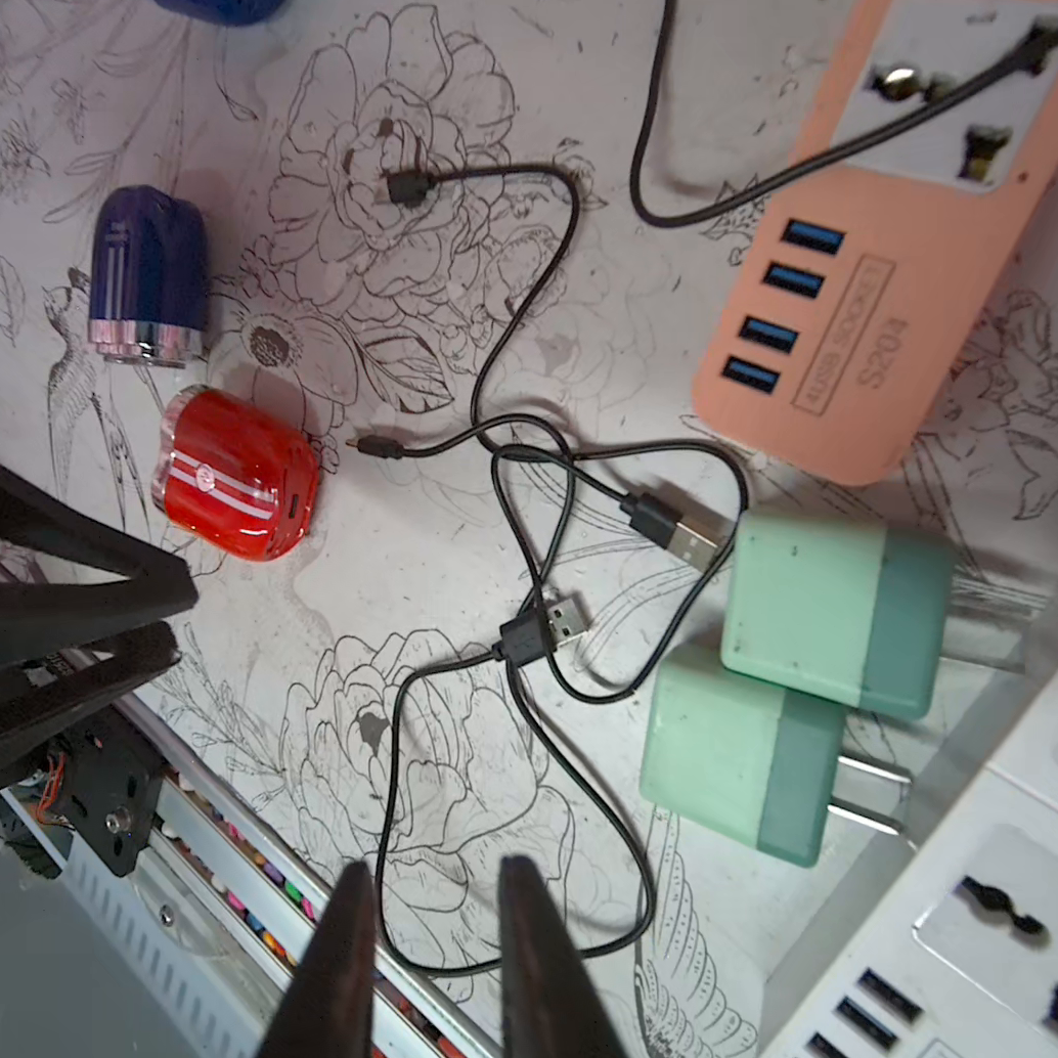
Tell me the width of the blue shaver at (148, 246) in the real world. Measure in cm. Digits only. 4.8
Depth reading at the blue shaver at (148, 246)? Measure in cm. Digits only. 28.7
